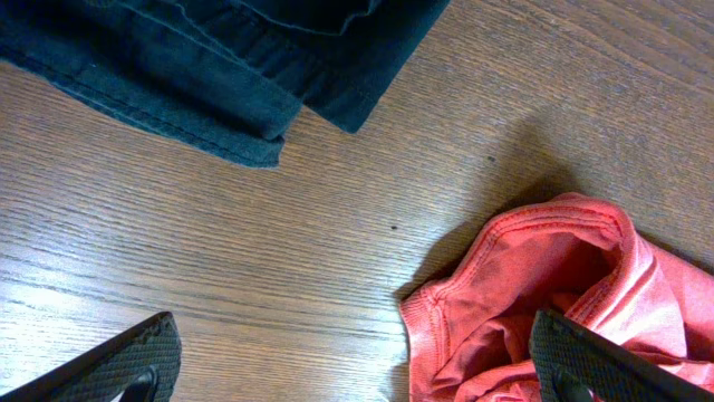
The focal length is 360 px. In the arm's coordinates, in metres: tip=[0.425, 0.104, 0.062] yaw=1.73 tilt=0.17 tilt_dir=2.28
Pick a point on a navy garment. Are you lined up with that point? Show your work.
Navy garment: pixel (199, 68)
Spot straight below the gripper: (333, 220)
Gap right in the picture ≈ -0.039 m
Gap up in the picture ≈ 0.064 m
Picture right, in the arm's axes = (cos(yaw), sin(yaw)) = (cos(1.73), sin(1.73)) = (-0.159, 0.987)
Picture up, in the arm's axes = (-sin(yaw), cos(yaw)) = (-0.987, -0.159)
Move = gap right · picture right + gap up · picture up = -0.039 · (-0.159, 0.987) + 0.064 · (-0.987, -0.159) = (-0.057, -0.049) m
New position = tip + move = (0.425, 0.104) + (-0.057, -0.049) = (0.368, 0.055) m
Distance to move = √((-0.057)² + (-0.049)²) = 0.075 m
Lined up (within 0.02 m)? 0.075 ≥ 0.02, so no
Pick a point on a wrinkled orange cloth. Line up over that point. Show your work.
Wrinkled orange cloth: pixel (561, 257)
Spot straight below the gripper: (333, 220)
Gap right in the picture ≈ 0.111 m
Gap up in the picture ≈ -0.022 m
Picture right, in the arm's axes = (cos(yaw), sin(yaw)) = (cos(1.73), sin(1.73)) = (-0.159, 0.987)
Picture up, in the arm's axes = (-sin(yaw), cos(yaw)) = (-0.987, -0.159)
Move = gap right · picture right + gap up · picture up = 0.111 · (-0.159, 0.987) + (-0.022) · (-0.987, -0.159) = (0.004, 0.113) m
New position = tip + move = (0.425, 0.104) + (0.004, 0.113) = (0.429, 0.217) m
Distance to move = √(0.004² + 0.113²) = 0.113 m
Already lined up (within 0.02 m)? 0.113 ≥ 0.02, so no
